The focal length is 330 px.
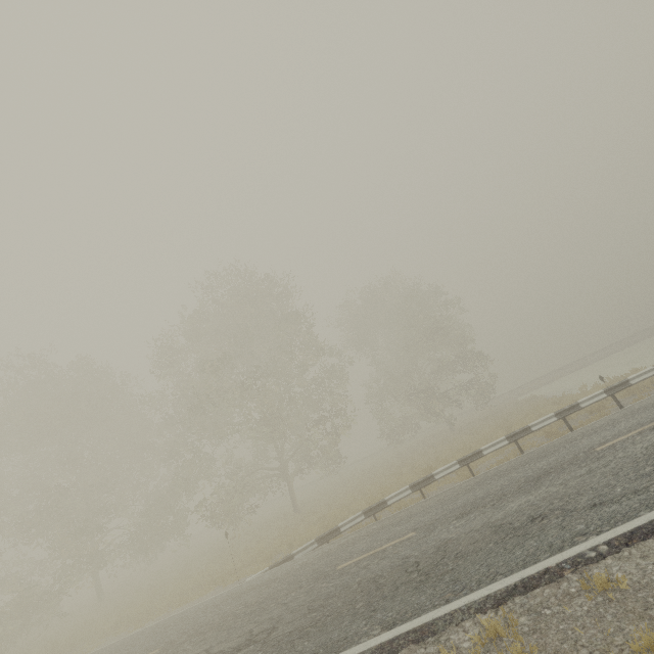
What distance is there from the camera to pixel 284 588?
891 cm

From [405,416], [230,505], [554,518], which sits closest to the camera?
[554,518]

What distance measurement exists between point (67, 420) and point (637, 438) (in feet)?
93.6

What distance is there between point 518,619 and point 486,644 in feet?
1.80

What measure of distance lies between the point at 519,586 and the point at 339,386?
21878 mm

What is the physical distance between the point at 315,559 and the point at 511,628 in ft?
25.2

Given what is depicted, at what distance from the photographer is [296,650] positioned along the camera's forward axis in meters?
5.74

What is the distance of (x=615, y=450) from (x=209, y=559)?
2041 cm

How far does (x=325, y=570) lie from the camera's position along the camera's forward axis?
8789mm

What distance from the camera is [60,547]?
18953 mm

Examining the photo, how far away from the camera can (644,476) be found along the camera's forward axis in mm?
6141

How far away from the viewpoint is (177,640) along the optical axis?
870cm

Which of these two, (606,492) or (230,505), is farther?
(230,505)

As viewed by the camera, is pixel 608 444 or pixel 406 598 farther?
pixel 608 444

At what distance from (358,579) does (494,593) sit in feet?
11.1

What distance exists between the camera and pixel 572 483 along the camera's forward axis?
7.14 m

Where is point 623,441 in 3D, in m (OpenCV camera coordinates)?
(7.40, 2.87, 8.16)

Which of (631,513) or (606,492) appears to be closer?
(631,513)

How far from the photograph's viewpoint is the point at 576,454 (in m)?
8.84

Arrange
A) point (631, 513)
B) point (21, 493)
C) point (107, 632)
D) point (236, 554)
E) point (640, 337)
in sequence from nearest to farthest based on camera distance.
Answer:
1. point (631, 513)
2. point (107, 632)
3. point (236, 554)
4. point (21, 493)
5. point (640, 337)

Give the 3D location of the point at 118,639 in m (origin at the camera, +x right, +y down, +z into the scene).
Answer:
(-8.21, 12.26, 12.84)
